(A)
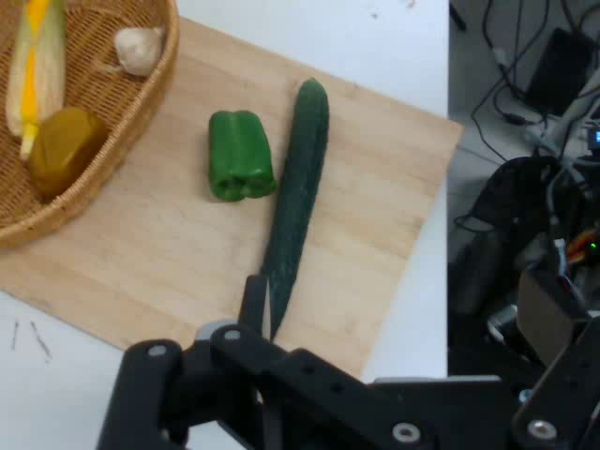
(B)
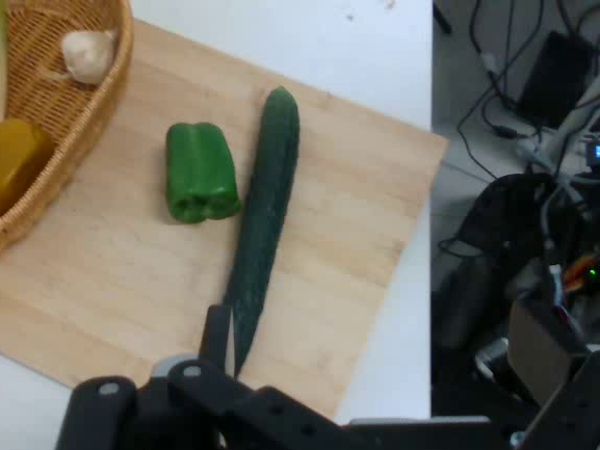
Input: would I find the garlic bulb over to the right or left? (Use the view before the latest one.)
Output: left
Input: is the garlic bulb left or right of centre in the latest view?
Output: left
